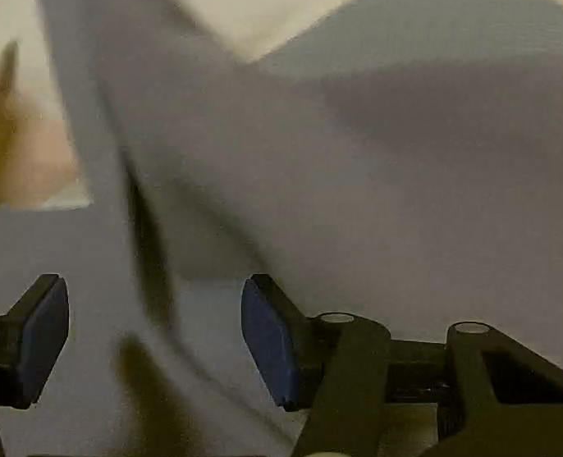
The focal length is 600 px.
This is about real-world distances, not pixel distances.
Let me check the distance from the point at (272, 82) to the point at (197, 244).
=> 5.7 cm.
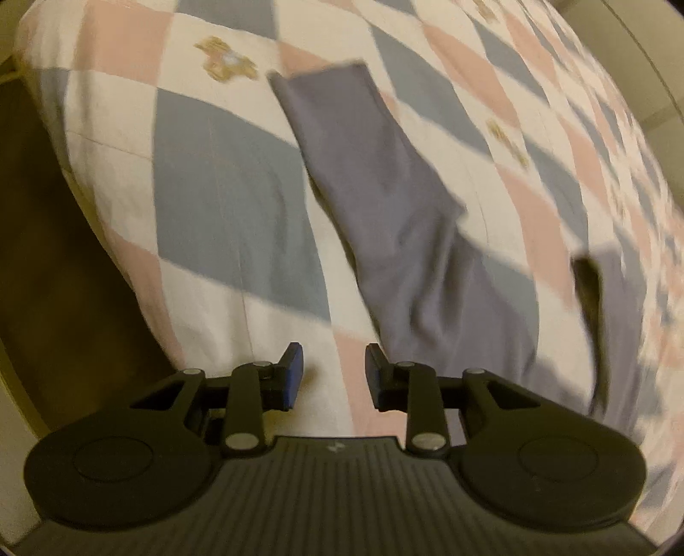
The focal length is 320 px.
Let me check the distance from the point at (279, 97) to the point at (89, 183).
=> 17.3 cm.
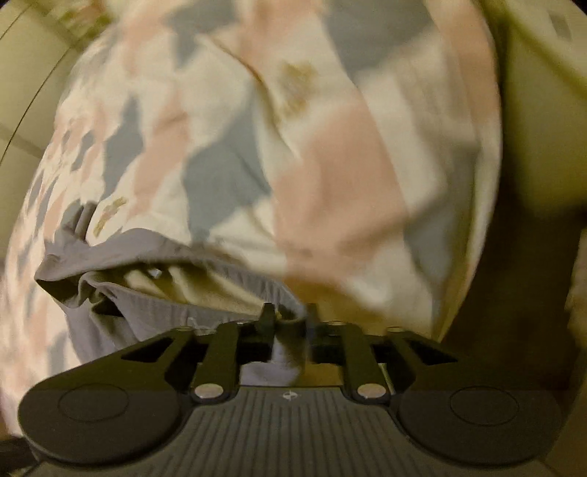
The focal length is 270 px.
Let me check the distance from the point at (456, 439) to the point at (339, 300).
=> 17.5 cm.
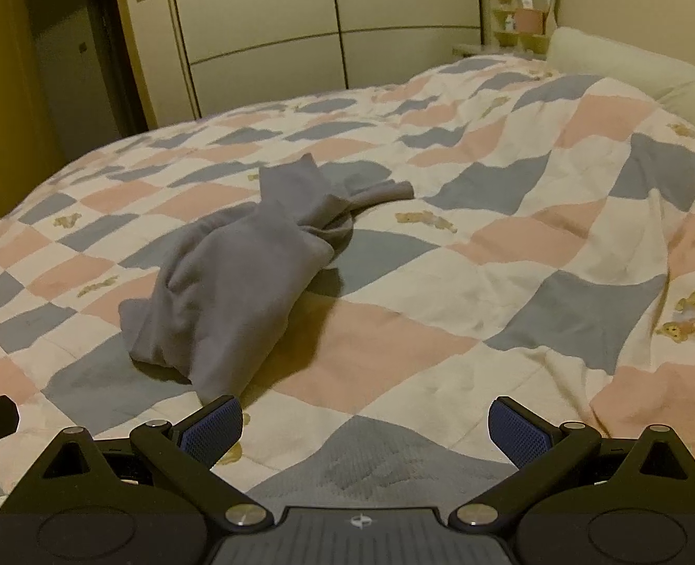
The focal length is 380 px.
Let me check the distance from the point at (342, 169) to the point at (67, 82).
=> 340.8 cm.
